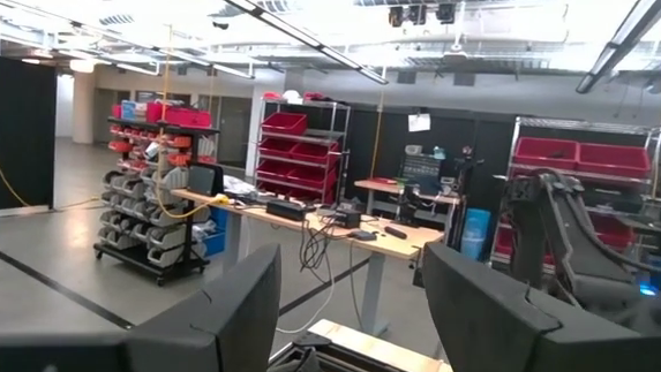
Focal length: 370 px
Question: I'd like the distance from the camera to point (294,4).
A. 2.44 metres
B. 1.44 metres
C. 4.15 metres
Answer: C. 4.15 metres

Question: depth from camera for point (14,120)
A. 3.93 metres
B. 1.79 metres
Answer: A. 3.93 metres

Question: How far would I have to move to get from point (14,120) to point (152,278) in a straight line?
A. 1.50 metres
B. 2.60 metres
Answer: B. 2.60 metres

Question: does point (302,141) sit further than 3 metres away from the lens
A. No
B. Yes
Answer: B. Yes

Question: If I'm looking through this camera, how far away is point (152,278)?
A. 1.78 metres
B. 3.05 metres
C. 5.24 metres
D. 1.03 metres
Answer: B. 3.05 metres

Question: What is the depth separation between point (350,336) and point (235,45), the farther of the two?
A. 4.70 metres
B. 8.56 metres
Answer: A. 4.70 metres

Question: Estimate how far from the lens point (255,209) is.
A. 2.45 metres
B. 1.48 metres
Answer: A. 2.45 metres

